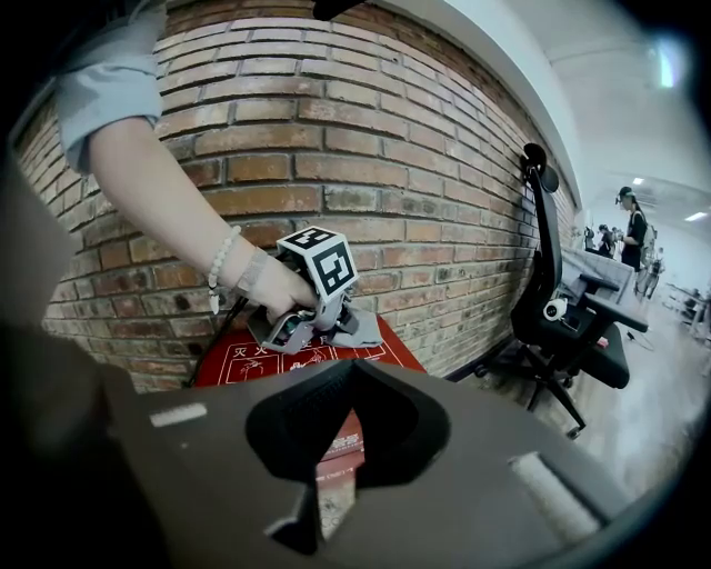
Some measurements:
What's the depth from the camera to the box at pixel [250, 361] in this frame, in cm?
23.4
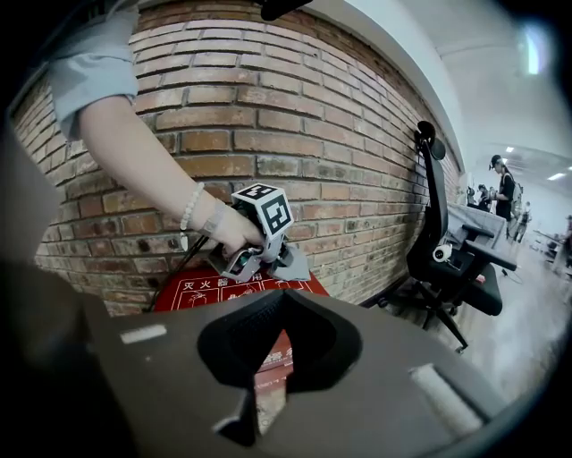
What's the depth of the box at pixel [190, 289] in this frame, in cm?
24.0
